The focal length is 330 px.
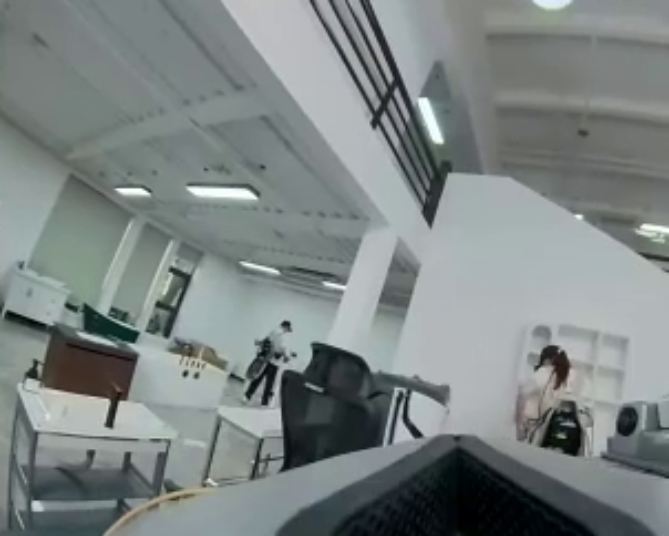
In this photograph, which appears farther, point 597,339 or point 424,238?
point 424,238

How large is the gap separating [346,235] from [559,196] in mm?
5269

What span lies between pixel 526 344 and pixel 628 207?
18.366 ft

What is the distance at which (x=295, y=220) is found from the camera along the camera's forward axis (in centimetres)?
463.1

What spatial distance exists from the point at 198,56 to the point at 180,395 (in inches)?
165.68

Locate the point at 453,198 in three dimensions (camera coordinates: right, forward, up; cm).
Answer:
(142.6, 391.7, 88.7)

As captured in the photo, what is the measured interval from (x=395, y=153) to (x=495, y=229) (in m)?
1.401

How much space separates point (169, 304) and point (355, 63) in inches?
233.15

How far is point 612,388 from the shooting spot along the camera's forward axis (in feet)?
6.972

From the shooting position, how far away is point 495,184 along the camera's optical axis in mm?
3688

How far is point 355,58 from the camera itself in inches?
100.50

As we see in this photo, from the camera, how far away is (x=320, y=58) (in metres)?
2.015

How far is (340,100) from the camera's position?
224.9 cm

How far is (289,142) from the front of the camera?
2.948 meters

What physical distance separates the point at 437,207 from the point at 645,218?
18.404 feet

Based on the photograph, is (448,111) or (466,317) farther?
(448,111)

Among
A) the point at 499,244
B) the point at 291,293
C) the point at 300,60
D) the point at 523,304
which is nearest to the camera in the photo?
the point at 300,60

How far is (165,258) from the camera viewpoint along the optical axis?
21.846ft

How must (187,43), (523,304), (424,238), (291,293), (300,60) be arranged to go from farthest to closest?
(291,293) > (424,238) > (523,304) > (187,43) > (300,60)

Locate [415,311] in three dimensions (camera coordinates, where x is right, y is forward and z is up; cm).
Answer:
(86.0, 356.1, -47.5)

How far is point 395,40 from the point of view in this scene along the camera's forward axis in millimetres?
3120

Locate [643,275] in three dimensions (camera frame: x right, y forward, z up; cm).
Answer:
(299.8, 235.9, -6.5)

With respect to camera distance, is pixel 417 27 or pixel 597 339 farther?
pixel 417 27
